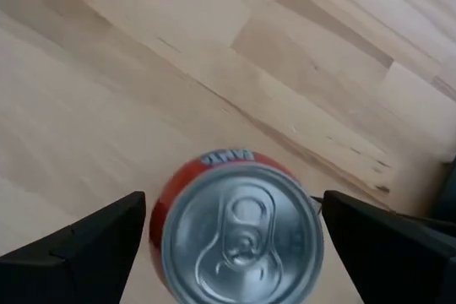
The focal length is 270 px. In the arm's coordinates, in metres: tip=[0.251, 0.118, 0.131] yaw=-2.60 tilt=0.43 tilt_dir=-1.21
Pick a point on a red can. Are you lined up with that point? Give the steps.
Red can: pixel (235, 232)
Where the gripper would land: (238, 200)
Error right in the picture ~ -0.006 m
Error up in the picture ~ -0.006 m
Picture right, in the arm's axes = (cos(yaw), sin(yaw)) = (cos(-2.60), sin(-2.60)) = (-0.857, -0.516)
Picture up, in the arm's axes = (-sin(yaw), cos(yaw)) = (0.516, -0.857)
Move = error right * picture right + error up * picture up = -0.006 * (-0.857, -0.516) + (-0.006) * (0.516, -0.857) = (0.002, 0.008) m
Target = tip + move = (0.251, 0.118) + (0.002, 0.008) = (0.253, 0.126) m
Length of the move = sqrt(0.002**2 + 0.008**2) = 0.008 m
Lined up (within 0.02 m)? 0.008 < 0.02, so yes
